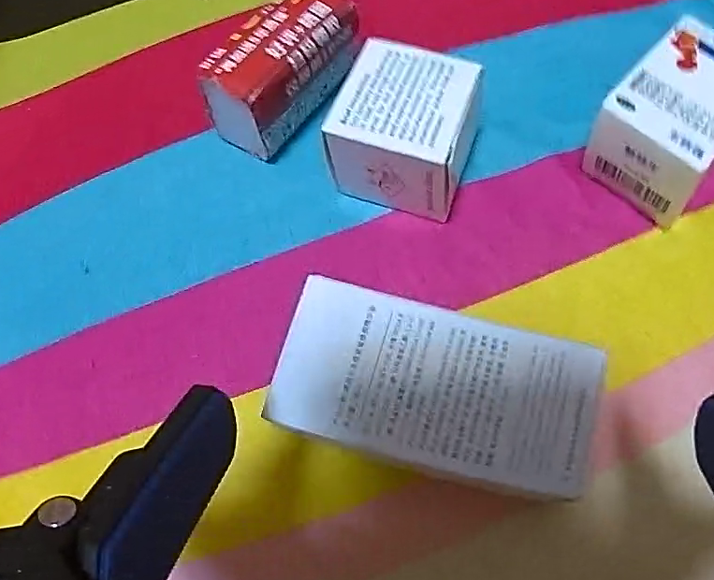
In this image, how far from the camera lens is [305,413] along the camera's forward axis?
0.461 feet

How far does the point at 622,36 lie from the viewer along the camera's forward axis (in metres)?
0.22

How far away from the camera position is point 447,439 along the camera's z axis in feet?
0.44

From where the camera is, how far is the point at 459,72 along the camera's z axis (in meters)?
0.17

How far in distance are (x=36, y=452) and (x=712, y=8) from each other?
35.8 cm

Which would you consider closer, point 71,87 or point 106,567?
point 106,567

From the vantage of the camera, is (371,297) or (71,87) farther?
(71,87)

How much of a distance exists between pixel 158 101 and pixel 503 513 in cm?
20.6

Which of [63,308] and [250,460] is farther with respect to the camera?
[63,308]

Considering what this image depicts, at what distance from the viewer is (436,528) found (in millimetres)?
160

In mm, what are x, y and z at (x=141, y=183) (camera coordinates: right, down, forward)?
(-86, -39, 213)

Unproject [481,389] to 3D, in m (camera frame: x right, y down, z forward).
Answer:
(0.030, 0.025, 0.137)

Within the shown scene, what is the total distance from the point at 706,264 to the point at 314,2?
0.554 feet

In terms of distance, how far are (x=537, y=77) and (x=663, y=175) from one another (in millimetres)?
78

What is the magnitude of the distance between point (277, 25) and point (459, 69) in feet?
0.22

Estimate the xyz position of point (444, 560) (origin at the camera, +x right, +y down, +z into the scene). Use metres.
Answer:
(0.022, 0.081, 0.156)

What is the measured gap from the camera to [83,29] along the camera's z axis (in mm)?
249

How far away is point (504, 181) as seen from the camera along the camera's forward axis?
0.648ft

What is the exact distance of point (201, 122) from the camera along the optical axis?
0.22m

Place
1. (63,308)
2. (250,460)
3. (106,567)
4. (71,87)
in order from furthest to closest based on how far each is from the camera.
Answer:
(71,87) → (63,308) → (250,460) → (106,567)

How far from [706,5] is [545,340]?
21.7cm

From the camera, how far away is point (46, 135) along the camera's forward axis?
0.23m

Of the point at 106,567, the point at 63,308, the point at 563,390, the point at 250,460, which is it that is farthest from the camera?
the point at 63,308
